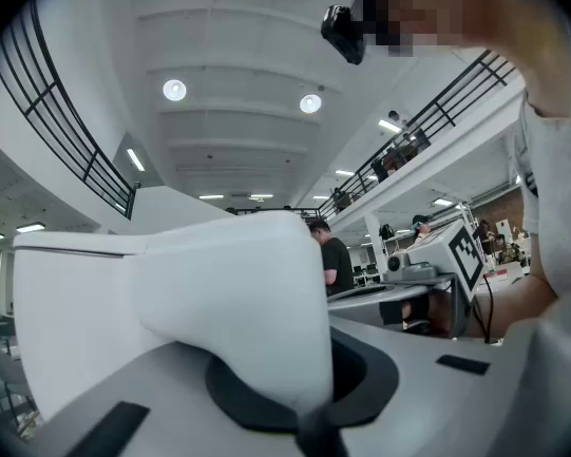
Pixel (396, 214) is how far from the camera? 333.8cm
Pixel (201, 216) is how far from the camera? 281.4cm
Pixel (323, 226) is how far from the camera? 115.5cm
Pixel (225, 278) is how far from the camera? 6.2cm
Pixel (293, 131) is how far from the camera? 414.2cm
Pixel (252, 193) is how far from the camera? 619.5cm
